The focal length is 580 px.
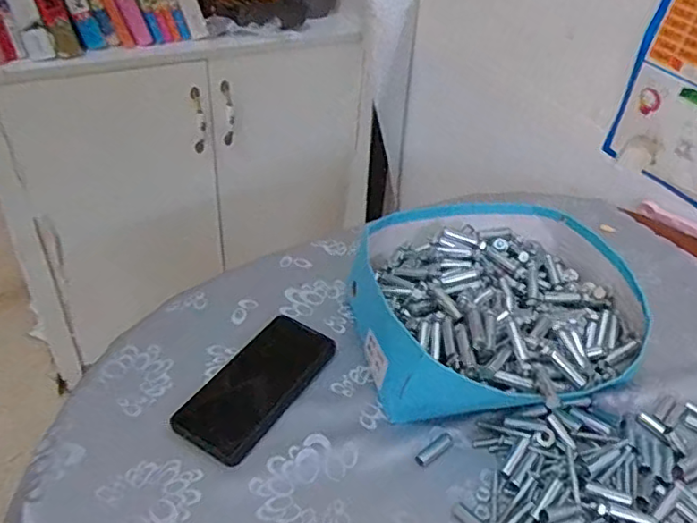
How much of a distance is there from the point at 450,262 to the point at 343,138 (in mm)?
804

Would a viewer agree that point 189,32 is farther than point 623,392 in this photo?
Yes

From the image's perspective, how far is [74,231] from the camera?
4.110ft

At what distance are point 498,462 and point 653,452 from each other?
15.0 cm

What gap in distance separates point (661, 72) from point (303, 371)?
0.654m

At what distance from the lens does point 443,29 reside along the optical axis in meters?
1.199

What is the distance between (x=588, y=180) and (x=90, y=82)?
902 millimetres

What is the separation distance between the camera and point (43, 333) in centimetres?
150.6

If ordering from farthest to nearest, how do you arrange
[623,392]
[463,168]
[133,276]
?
[133,276], [463,168], [623,392]

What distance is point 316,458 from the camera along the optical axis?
20.54 inches

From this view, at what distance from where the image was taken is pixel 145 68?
1.122m

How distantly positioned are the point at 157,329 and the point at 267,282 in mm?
134

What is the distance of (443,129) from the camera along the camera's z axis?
1282mm

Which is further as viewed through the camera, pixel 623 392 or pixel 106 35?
pixel 106 35

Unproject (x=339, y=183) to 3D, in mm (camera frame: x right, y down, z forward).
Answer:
(-20, -190, 1430)

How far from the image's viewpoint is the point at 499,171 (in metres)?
1.185

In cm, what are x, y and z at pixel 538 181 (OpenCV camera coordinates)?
(36.4, -15.4, 109.7)

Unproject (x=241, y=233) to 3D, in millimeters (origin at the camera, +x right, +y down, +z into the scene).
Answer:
(-259, -67, 1435)

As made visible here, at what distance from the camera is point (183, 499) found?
1.601 ft

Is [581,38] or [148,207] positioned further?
[148,207]

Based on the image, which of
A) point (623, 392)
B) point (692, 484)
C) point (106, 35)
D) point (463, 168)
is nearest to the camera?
point (692, 484)

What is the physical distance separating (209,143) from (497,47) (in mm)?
627

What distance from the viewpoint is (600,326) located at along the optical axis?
58.4 centimetres
